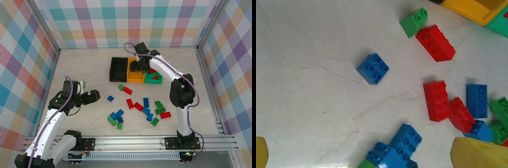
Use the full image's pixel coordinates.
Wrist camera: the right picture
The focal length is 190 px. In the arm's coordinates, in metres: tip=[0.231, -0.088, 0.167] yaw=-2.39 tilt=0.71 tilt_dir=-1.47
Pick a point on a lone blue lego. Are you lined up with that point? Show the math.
Lone blue lego: pixel (373, 67)
Spot straight below the gripper: (299, 115)
Error right in the picture ≈ 0.089 m
Error up in the picture ≈ 0.060 m
Picture right, in the arm's axes = (cos(yaw), sin(yaw)) = (cos(-2.39), sin(-2.39)) = (-0.731, -0.683)
Picture up, in the arm's axes = (-sin(yaw), cos(yaw)) = (0.683, -0.731)
Move = error right × picture right + error up × picture up = 0.089 × (-0.731, -0.683) + 0.060 × (0.683, -0.731) = (-0.024, -0.105) m
New position = tip + move = (0.231, -0.088) + (-0.024, -0.105) = (0.207, -0.193) m
Distance to move = √((-0.024)² + (-0.105)²) = 0.108 m
Lined up (within 0.02 m)? 0.108 ≥ 0.02, so no
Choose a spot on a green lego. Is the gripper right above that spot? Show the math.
Green lego: pixel (413, 21)
Spot straight below the gripper: (299, 115)
Error right in the picture ≈ 0.154 m
Error up in the picture ≈ 0.131 m
Picture right, in the arm's axes = (cos(yaw), sin(yaw)) = (cos(-2.39), sin(-2.39)) = (-0.731, -0.683)
Picture up, in the arm's axes = (-sin(yaw), cos(yaw)) = (0.683, -0.731)
Move = error right × picture right + error up × picture up = 0.154 × (-0.731, -0.683) + 0.131 × (0.683, -0.731) = (-0.023, -0.201) m
New position = tip + move = (0.231, -0.088) + (-0.023, -0.201) = (0.208, -0.289) m
Distance to move = √((-0.023)² + (-0.201)²) = 0.202 m
Lined up (within 0.02 m)? 0.202 ≥ 0.02, so no
